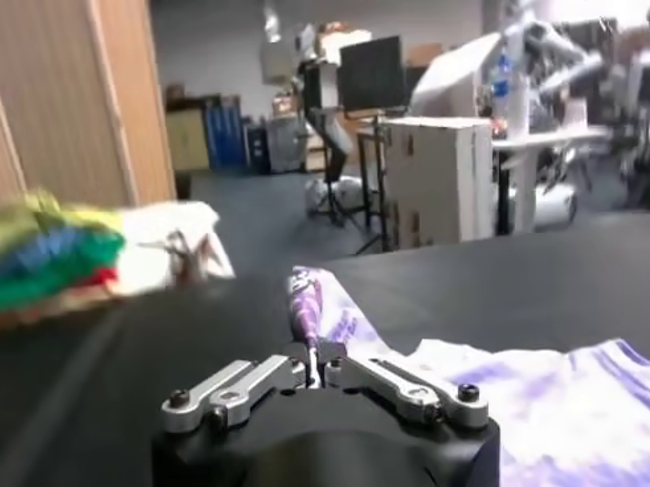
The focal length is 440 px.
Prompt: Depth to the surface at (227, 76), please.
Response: Roughly 751.9 centimetres

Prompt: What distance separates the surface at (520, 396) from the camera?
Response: Roughly 33.1 centimetres

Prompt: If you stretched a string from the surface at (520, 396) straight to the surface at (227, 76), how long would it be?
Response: Roughly 802.8 centimetres

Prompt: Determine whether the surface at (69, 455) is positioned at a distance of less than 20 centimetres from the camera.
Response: Nope

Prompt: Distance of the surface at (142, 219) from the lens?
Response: Roughly 100.4 centimetres

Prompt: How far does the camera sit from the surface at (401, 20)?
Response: Roughly 700.2 centimetres

